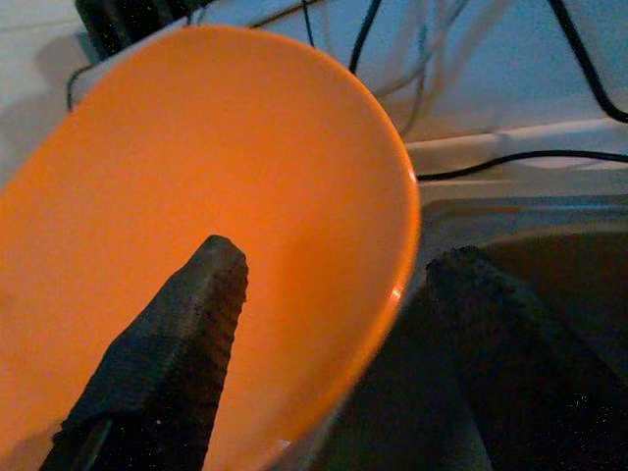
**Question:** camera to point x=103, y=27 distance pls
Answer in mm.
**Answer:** Approximately 633 mm.

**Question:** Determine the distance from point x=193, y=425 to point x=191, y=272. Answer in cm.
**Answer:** They're about 2.9 cm apart.

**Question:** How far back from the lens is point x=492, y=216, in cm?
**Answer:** Roughly 31.7 cm.

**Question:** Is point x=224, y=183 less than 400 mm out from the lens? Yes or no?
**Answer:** Yes.

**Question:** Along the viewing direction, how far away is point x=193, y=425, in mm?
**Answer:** Estimated at 66 mm.

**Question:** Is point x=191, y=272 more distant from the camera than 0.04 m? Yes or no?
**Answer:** Yes.

